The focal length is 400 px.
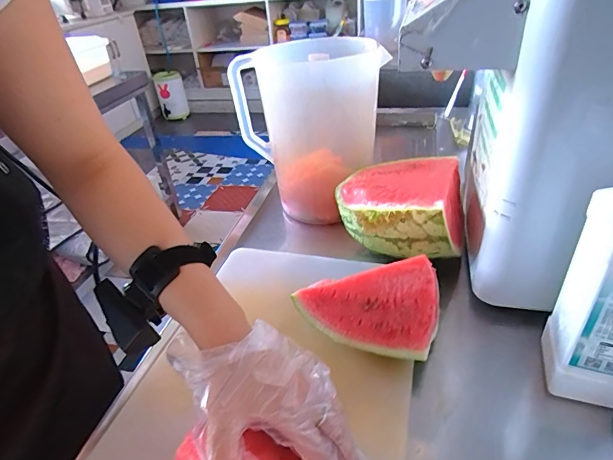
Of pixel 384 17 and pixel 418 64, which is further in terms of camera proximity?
pixel 384 17

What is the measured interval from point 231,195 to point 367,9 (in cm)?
140.6

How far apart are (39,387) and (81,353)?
0.062m

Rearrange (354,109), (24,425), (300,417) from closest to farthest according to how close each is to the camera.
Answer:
1. (300,417)
2. (24,425)
3. (354,109)

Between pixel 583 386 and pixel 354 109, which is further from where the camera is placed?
pixel 354 109

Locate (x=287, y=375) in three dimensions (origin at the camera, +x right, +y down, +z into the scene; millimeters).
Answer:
(-15, 111, 306)

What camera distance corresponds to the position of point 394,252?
531mm

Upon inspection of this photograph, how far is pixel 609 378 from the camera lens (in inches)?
14.30

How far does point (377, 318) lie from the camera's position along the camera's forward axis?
1.420 feet

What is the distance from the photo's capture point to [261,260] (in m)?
0.625

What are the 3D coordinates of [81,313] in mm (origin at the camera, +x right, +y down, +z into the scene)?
(-306, 113, 545)

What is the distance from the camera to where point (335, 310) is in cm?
45.1

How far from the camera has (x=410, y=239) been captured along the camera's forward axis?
0.503m

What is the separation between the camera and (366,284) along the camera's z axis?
17.35 inches

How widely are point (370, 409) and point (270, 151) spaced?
44.4 cm

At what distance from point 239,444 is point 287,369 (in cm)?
6.7

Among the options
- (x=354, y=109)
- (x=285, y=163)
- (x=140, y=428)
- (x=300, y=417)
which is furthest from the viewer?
(x=285, y=163)

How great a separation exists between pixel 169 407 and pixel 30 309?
193mm

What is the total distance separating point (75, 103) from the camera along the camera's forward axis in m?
0.314

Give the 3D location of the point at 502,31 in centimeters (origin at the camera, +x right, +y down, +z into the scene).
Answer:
(17.2, -17.4, 35.2)

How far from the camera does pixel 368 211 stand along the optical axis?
0.518 meters

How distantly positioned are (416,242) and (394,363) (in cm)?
15.4

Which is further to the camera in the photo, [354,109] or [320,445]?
[354,109]
